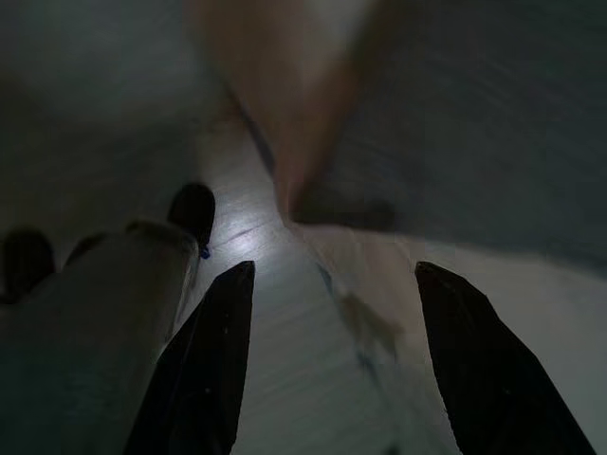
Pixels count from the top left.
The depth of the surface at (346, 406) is 865 millimetres.
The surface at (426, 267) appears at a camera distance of 103 millimetres.
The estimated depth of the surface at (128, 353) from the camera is 129 millimetres.
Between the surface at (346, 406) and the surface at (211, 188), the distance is 593 millimetres.
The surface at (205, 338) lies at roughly 76 millimetres from the camera.
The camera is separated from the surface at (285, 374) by 842 millimetres.
